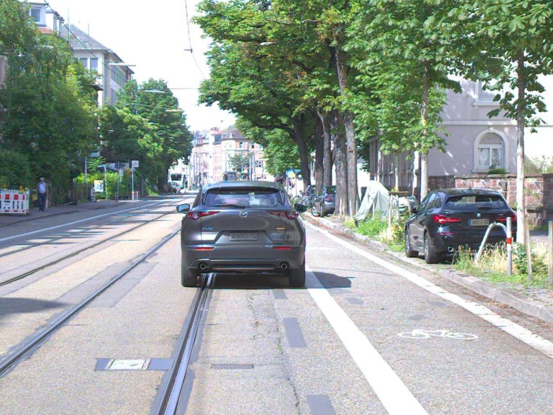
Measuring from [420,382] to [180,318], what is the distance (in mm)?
5336

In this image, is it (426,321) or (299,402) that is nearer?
(299,402)

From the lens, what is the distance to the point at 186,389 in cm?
1075

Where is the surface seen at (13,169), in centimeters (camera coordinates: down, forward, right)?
(-190, 7589, -1339)

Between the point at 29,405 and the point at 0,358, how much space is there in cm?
285

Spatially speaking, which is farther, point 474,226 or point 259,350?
point 474,226

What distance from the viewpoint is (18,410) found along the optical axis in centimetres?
972

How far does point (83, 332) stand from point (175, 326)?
103 cm

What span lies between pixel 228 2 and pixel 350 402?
50941 millimetres

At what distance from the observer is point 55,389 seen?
1066cm

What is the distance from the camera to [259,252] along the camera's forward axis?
20308 millimetres

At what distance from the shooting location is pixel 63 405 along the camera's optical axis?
32.7 feet

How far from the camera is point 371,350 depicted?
13338 millimetres

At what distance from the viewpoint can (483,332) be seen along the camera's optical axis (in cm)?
1515

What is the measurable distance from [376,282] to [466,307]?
4.45 metres

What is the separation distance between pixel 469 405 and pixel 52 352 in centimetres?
423

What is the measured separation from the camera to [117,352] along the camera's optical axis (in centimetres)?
1293

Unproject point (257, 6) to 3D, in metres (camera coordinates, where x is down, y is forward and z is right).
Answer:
(-8.13, 61.00, -0.77)

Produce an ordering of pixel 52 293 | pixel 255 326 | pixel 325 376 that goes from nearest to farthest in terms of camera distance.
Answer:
pixel 325 376 → pixel 255 326 → pixel 52 293

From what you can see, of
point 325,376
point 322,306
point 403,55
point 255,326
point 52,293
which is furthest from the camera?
point 403,55

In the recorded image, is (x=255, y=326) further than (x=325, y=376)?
Yes

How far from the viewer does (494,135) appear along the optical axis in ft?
223

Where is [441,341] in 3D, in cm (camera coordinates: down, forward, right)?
(127, 1429, 157)
